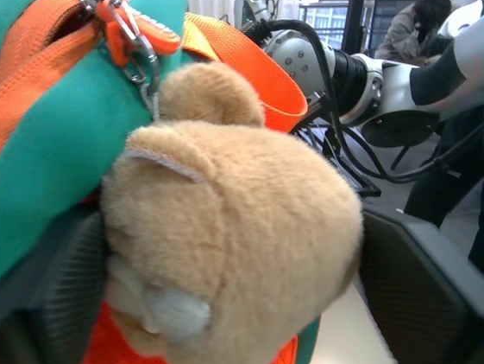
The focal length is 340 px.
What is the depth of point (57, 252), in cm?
6.7
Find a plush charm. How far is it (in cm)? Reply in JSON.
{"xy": [234, 226], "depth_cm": 7.1}
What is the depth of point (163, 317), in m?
0.074
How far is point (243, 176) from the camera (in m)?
0.074
